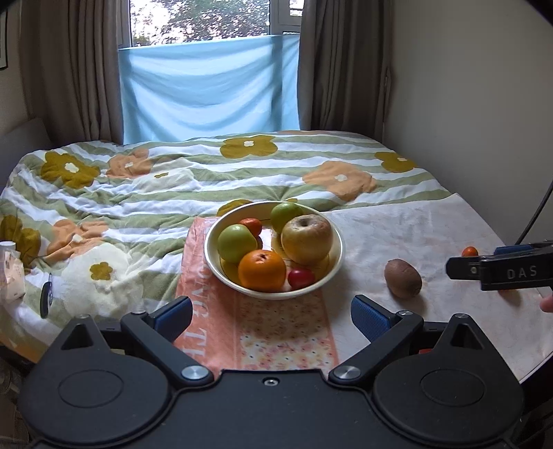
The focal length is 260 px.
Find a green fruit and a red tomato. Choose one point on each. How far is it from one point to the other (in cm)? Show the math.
Green fruit: pixel (235, 242), depth ≈ 35.0 cm
Red tomato: pixel (300, 278), depth ≈ 32.9 cm
Offset in the image plane ≈ 9.8 cm
Depth offset = 35.0 − 32.9 = 2.1 cm
Straight-line distance = √(offset in the image plane² + depth offset²) = √(9.8² + 2.1²) = 10.0 cm
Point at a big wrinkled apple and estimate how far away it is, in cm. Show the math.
Position in the image: (306, 239)
Edge pixels: (281, 239), (332, 239)
Size in the image = 332 − 281 = 51 px
Actual size ≈ 7.0 cm
Depth = focal length × actual size ÷ size in the image = 260 × 7.0 ÷ 51 = 35.7 cm
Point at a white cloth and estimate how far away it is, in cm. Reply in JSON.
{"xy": [421, 232], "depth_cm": 44.1}
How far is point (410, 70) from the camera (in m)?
1.068
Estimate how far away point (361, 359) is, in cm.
6.8
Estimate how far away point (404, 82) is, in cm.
114.9
